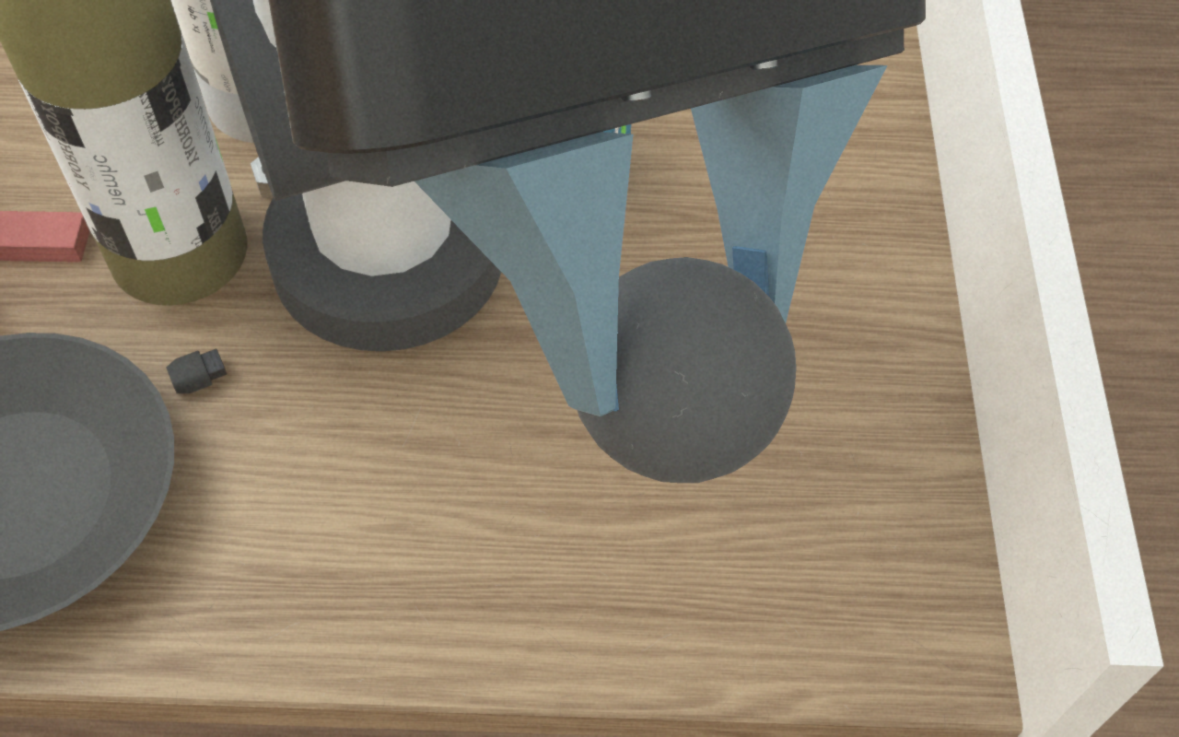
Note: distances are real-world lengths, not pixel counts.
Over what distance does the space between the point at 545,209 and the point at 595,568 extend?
1.462 ft

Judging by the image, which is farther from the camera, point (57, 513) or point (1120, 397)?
point (1120, 397)

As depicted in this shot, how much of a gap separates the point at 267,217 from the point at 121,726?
1.014 m

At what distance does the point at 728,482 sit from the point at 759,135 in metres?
0.422

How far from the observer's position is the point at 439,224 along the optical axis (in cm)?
68.8

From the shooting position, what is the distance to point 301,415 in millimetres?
684

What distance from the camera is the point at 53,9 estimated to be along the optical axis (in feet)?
1.820

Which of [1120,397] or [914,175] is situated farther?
[1120,397]

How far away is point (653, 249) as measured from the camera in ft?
2.446

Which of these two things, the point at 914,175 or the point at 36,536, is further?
the point at 914,175

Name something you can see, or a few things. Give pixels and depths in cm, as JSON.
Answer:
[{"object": "plug", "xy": [195, 370], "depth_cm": 68.3}]

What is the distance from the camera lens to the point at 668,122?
2.620ft

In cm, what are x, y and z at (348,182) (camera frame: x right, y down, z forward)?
(-11.4, -8.8, 62.9)

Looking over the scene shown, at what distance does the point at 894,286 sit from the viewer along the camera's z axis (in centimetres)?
73.4

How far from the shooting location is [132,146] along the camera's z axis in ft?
2.030

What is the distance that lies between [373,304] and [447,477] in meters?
0.097

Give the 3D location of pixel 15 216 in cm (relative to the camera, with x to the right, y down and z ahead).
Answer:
(-31.8, -8.4, 73.5)

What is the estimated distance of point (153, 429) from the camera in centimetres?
65.5
